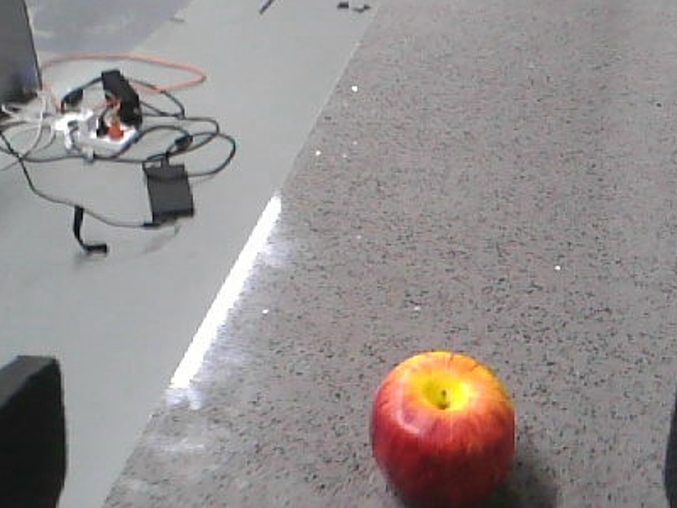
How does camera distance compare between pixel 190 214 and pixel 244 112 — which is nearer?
pixel 190 214

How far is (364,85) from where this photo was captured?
0.78 meters

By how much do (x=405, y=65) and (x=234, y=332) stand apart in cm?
40.3

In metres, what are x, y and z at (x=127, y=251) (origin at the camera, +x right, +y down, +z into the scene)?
(-0.476, -0.007, 1.919)

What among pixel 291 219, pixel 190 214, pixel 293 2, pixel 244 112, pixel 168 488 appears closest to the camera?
pixel 168 488

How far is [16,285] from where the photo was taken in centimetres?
182.7

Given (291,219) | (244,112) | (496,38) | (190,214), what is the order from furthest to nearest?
(244,112)
(190,214)
(496,38)
(291,219)

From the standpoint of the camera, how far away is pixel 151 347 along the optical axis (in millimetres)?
1689

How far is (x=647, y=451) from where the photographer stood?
459mm

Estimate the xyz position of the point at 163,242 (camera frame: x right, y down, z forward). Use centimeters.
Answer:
(-40.3, -2.6, 194.8)

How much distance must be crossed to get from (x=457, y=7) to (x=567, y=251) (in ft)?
1.46

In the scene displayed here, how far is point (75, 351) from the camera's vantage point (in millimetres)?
1677

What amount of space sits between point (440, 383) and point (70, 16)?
2836 millimetres

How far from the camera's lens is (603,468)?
1.475ft

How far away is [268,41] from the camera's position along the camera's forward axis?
281.0 centimetres

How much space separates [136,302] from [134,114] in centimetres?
74.1

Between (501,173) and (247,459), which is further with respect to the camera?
(501,173)

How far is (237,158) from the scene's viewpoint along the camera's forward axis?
2.24 meters

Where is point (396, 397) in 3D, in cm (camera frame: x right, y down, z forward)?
(2.8, 6.9, 40.6)

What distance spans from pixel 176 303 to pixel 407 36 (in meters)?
1.06

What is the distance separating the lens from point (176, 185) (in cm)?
210.8

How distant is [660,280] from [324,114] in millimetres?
322

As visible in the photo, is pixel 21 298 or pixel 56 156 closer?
pixel 21 298
